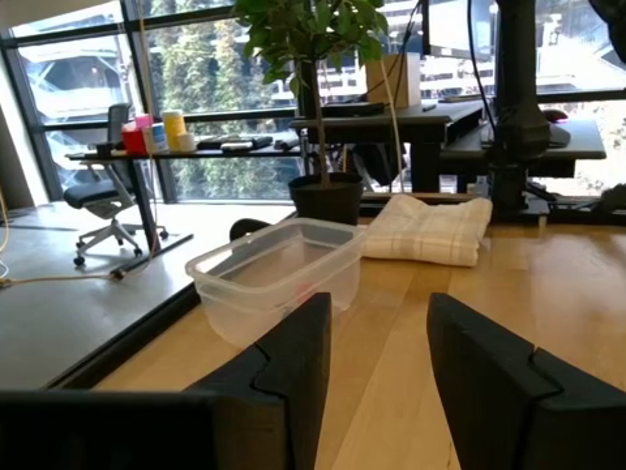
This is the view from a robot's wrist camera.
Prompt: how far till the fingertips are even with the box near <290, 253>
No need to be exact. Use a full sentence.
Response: Depth-wise, along the approach, the box near <290, 253> lies in front of the fingers by 387 mm.

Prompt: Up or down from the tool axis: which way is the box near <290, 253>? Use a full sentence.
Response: To aim directly at the box near <290, 253>, the end effector must shift, in its own frame, down.

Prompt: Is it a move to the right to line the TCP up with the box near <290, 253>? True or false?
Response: False.

